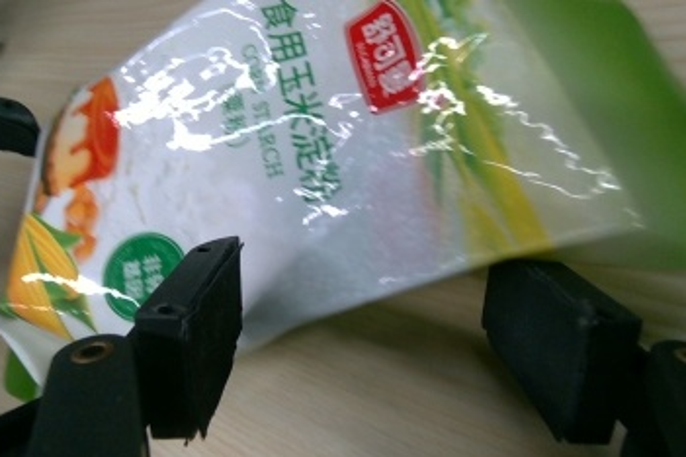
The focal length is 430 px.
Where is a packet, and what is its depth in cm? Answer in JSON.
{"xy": [354, 131], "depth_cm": 11.5}
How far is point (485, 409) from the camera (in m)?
0.102
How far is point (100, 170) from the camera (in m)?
0.132
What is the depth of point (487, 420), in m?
0.101
